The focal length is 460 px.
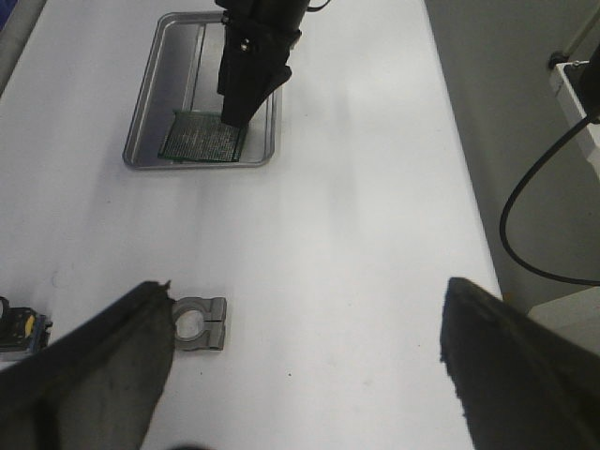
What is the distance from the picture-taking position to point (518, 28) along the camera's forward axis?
1.817m

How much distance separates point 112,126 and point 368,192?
0.275m

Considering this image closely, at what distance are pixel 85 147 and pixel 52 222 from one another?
0.287ft

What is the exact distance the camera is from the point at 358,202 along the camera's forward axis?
1.366 feet

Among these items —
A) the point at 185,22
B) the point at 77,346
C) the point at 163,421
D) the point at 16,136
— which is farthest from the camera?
the point at 185,22

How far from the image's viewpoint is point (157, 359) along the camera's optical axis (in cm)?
10.0

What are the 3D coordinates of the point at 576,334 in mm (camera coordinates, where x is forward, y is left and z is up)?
(743, -441, -208)

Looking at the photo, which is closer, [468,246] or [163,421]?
[163,421]

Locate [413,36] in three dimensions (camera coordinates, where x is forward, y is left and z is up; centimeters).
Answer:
(53.5, -13.1, 19.4)

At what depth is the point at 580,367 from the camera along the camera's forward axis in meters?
0.070

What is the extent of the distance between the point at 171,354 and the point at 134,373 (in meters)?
0.018

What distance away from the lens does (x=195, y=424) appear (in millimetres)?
324

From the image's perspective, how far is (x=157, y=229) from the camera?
0.411 metres

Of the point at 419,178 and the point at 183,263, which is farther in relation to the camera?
the point at 419,178

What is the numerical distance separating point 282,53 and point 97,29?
34.0 centimetres

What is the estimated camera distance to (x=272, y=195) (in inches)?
16.75

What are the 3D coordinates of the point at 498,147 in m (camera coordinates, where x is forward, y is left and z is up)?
(1.503, -0.642, 0.184)

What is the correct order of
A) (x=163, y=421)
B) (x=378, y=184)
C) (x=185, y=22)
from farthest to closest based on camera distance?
(x=185, y=22), (x=378, y=184), (x=163, y=421)

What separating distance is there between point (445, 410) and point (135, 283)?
0.847ft

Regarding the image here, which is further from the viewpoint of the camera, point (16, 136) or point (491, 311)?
point (16, 136)

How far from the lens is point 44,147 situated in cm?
46.8

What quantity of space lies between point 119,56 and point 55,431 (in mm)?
544

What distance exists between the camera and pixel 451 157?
0.437 meters
